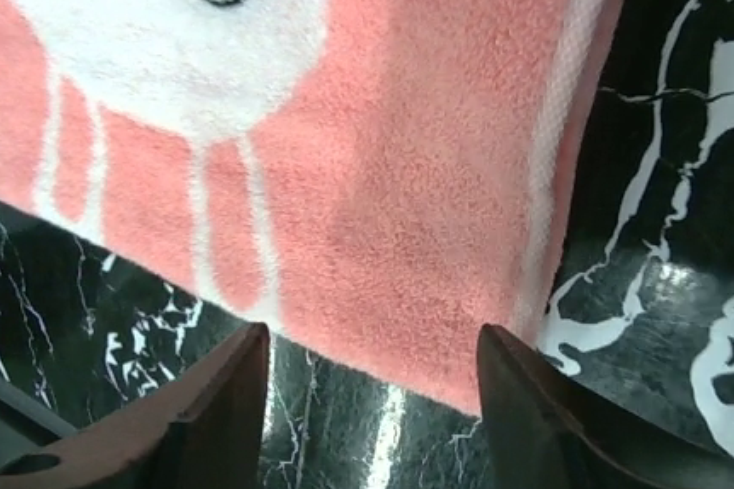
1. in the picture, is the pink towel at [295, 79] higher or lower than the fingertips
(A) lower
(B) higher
B
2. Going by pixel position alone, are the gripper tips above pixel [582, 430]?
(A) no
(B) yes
B
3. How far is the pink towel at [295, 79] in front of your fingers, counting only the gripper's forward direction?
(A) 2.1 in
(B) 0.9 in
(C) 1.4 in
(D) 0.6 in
A
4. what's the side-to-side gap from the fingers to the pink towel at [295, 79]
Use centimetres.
left by 1.8 cm
